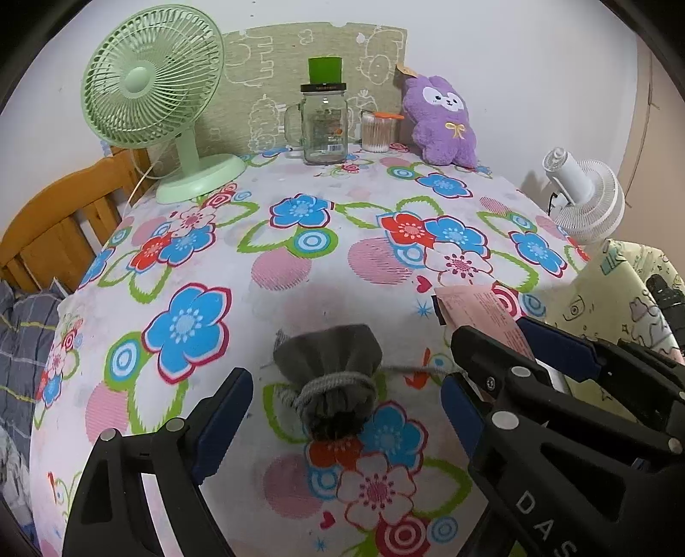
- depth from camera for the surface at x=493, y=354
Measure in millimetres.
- roughly 89 millimetres
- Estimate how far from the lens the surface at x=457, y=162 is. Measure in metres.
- roughly 0.417 metres
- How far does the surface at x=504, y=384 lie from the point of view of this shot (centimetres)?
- roughly 6.8 centimetres
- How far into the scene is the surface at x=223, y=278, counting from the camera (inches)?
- roughly 8.6 inches
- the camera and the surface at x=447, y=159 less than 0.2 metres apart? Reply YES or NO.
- NO
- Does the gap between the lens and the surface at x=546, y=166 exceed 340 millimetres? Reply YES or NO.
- YES
